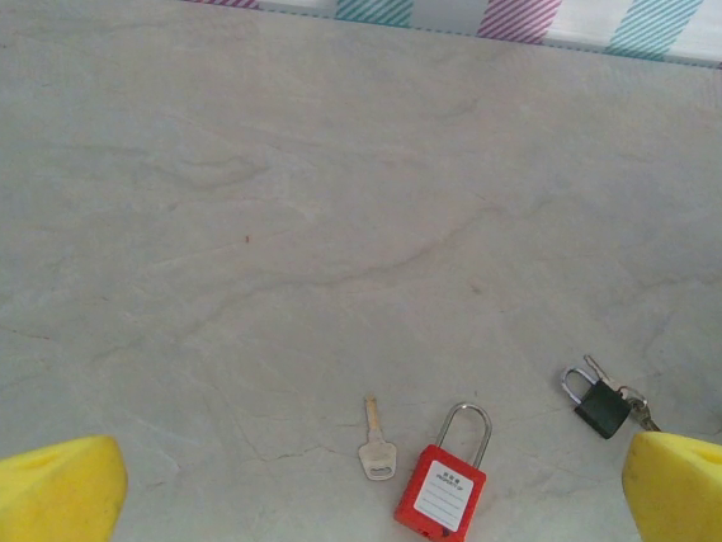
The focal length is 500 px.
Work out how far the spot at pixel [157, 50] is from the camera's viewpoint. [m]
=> Around 0.485 m.
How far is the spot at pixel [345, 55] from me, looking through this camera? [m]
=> Around 0.528 m.
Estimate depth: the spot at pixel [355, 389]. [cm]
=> Around 33.0 cm.
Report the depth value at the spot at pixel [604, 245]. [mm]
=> Around 437 mm.
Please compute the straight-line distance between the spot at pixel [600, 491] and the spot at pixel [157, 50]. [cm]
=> Around 53.0 cm.
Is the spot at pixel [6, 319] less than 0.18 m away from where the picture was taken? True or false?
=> False.
